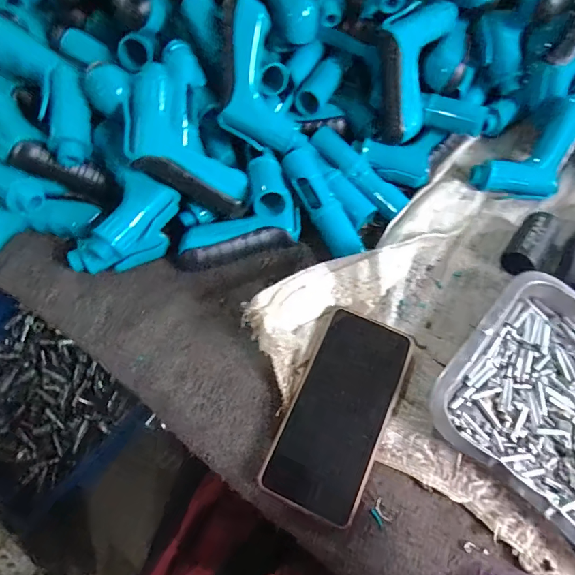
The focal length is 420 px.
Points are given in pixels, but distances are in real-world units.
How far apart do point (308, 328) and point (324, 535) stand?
0.159 meters

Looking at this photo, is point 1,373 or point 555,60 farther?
point 1,373

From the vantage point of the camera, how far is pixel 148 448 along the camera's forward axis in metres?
0.815

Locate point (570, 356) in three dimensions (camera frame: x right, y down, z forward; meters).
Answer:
(0.244, 0.060, 0.364)

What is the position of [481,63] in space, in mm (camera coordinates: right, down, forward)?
(209, -243, 456)

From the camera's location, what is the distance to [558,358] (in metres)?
0.364

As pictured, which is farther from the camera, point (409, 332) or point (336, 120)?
point (336, 120)

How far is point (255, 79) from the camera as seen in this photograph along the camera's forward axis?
0.397 metres

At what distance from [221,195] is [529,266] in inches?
11.41

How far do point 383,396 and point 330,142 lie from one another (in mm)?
263

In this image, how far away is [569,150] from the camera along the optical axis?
437mm

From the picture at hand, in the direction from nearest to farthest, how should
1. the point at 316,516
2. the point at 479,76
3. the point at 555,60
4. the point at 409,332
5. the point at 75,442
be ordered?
the point at 316,516 → the point at 409,332 → the point at 555,60 → the point at 479,76 → the point at 75,442

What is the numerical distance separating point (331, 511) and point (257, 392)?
10.5cm

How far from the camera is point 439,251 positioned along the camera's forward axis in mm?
431

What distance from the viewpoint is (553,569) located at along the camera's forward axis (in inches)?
11.95

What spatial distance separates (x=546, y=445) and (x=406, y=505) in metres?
0.127

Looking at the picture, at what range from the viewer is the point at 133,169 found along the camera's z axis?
365 mm

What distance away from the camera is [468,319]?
39.7 centimetres

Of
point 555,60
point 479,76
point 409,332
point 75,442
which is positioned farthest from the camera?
point 75,442

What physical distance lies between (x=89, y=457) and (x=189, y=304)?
0.520 metres

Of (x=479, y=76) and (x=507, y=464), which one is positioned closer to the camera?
(x=507, y=464)

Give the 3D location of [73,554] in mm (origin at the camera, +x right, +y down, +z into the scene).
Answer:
(-352, 439, 696)

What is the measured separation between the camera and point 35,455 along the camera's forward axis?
750mm
